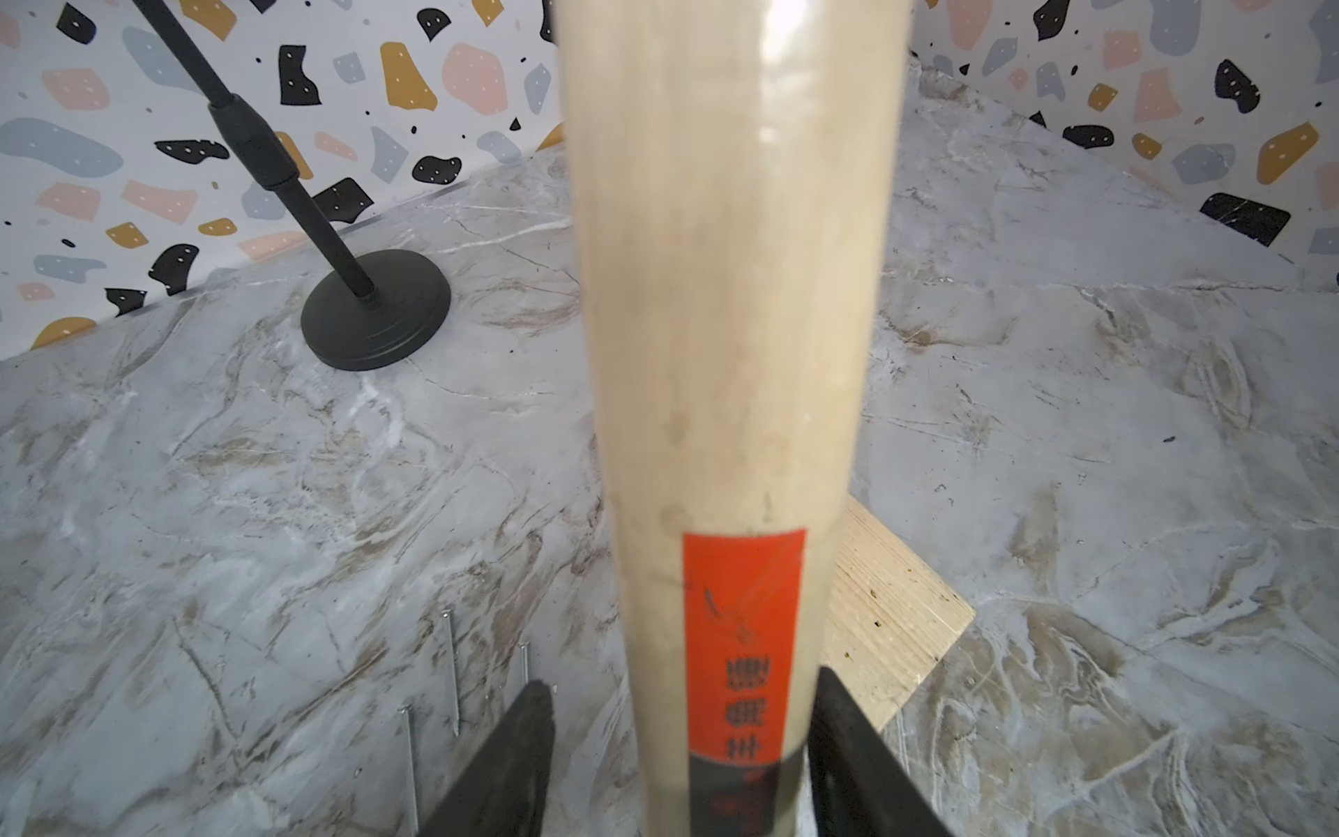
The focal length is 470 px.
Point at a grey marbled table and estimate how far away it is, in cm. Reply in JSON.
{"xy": [1088, 361], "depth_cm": 31.8}
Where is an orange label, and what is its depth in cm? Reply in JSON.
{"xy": [744, 639], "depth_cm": 6.1}
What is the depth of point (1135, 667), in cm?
23.2
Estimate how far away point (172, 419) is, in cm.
34.6
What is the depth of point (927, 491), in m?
0.282
